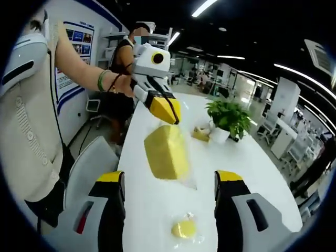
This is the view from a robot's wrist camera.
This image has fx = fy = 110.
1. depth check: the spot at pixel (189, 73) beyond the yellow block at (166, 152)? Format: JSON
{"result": true}
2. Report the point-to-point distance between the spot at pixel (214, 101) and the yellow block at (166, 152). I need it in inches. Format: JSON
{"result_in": 27.5}
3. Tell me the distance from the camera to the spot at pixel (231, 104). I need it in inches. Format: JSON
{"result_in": 24.7}
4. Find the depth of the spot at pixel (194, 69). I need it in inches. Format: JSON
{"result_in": 219.9}
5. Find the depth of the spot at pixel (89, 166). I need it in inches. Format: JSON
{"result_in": 13.2}
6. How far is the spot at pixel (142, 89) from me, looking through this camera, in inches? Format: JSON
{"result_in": 7.0}
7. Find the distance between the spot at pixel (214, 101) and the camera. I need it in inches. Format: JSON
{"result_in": 29.3}
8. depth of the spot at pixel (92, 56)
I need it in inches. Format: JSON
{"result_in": 59.6}
